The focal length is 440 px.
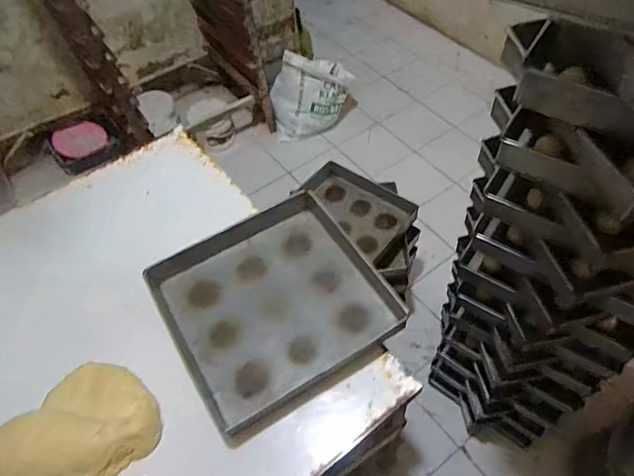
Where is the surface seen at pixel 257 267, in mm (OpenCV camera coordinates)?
(-131, 70, 1017)

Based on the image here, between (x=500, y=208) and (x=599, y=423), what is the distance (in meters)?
0.925

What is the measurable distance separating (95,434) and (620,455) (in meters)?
1.316

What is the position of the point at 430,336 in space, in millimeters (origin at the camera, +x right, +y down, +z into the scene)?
(453, 393, 1707)

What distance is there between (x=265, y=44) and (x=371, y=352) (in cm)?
183.4

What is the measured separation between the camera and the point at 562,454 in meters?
1.303

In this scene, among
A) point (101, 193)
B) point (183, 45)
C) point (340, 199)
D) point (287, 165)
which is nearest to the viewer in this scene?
point (101, 193)

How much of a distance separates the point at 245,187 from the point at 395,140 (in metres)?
0.820

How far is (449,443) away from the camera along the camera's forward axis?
1.429 metres

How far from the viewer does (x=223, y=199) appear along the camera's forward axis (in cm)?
118.9

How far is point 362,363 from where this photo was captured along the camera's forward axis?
2.829ft

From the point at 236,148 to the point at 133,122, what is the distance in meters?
0.490

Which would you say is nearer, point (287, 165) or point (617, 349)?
point (617, 349)

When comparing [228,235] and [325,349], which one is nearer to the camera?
[325,349]

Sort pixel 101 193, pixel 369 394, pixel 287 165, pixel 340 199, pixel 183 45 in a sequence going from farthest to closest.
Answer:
1. pixel 183 45
2. pixel 287 165
3. pixel 340 199
4. pixel 101 193
5. pixel 369 394

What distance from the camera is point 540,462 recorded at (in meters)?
1.323

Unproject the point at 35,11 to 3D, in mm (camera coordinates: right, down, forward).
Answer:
(-1193, -956, 2145)

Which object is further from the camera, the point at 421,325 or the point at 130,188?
the point at 421,325

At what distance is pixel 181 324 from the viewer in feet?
3.134

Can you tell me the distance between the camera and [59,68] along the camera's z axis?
234.7 cm

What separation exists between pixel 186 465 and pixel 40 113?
7.307 ft

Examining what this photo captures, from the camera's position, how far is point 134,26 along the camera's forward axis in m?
2.464

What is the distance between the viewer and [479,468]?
4.543 ft
